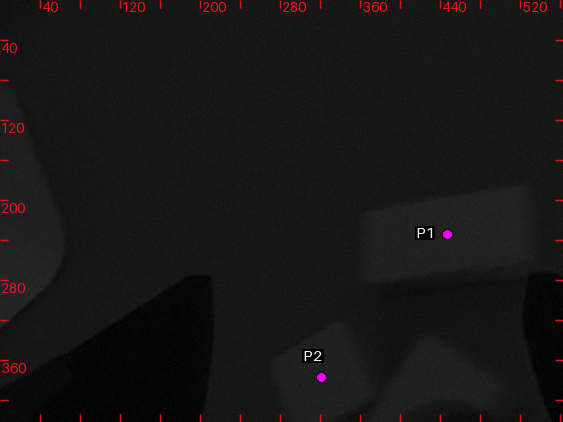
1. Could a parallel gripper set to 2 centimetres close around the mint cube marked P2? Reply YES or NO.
NO
